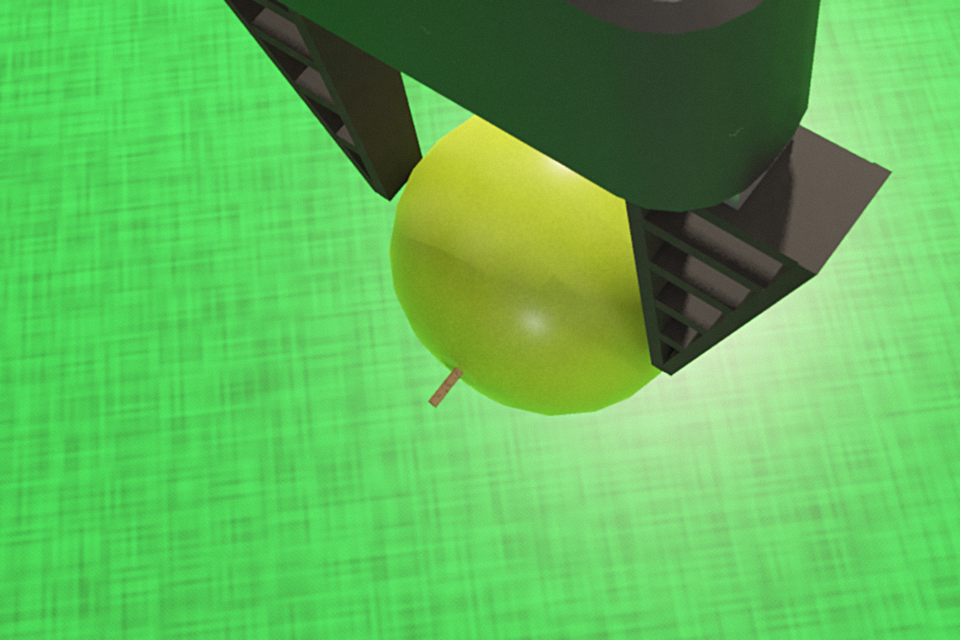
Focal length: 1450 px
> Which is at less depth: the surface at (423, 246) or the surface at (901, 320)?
surface at (423, 246)
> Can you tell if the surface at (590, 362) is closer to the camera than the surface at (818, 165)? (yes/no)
no
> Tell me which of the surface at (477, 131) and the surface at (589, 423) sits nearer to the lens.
surface at (477, 131)
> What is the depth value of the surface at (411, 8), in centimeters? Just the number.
21.6
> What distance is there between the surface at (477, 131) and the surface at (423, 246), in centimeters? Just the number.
2.9
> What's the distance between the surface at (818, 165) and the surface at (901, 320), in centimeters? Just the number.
31.7
